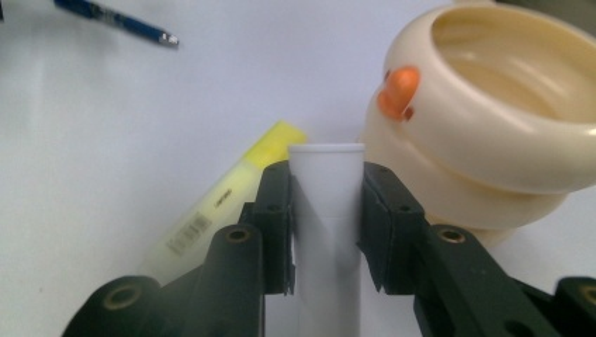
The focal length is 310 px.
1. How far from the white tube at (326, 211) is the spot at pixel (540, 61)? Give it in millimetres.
about 144 millimetres
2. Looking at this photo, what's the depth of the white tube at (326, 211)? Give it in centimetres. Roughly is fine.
about 9 centimetres
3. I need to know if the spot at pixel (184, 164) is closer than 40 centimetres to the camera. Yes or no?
yes
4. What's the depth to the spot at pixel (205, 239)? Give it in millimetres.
about 153 millimetres
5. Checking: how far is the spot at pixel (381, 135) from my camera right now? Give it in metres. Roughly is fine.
about 0.15 metres
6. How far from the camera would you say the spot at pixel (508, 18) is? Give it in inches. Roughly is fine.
about 6 inches
